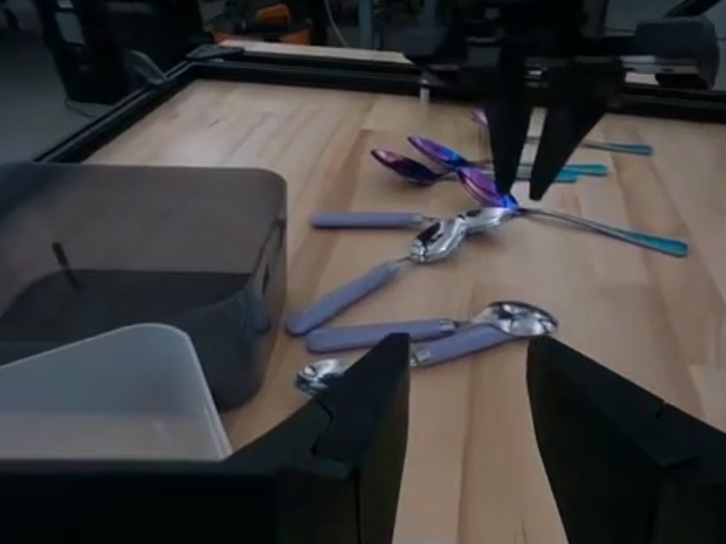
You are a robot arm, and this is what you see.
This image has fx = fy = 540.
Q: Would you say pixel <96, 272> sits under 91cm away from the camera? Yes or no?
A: Yes.
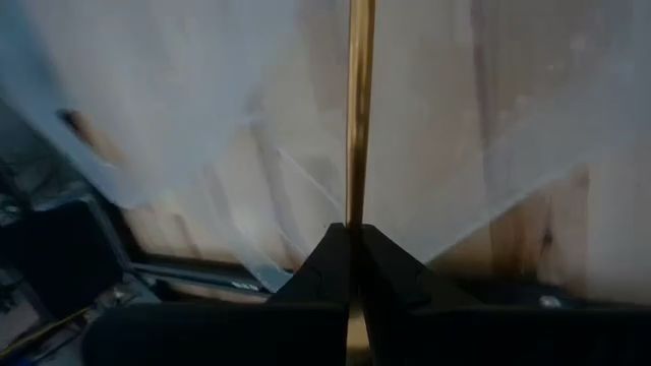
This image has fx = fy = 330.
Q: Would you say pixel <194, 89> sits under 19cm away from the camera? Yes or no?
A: No.
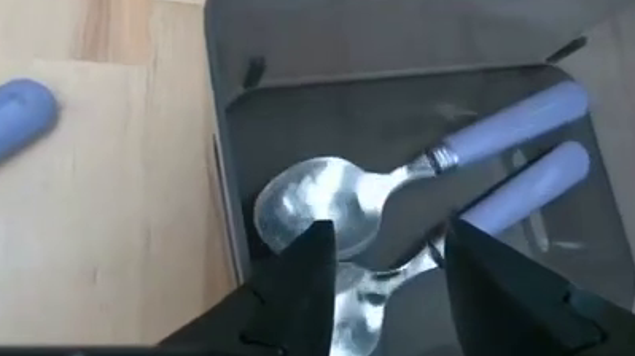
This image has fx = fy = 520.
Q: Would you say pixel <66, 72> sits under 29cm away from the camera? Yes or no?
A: Yes.
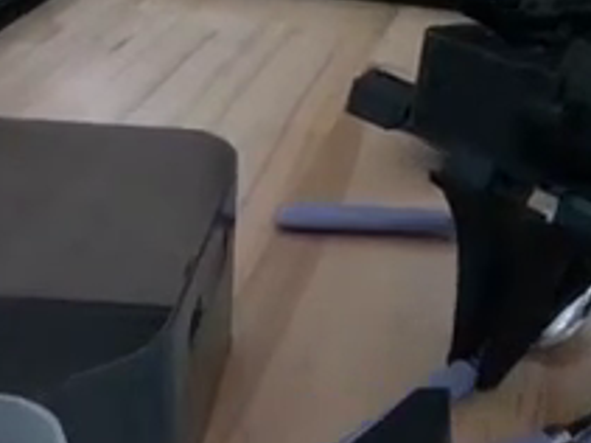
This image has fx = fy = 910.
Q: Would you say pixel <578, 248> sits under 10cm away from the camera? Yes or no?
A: No.
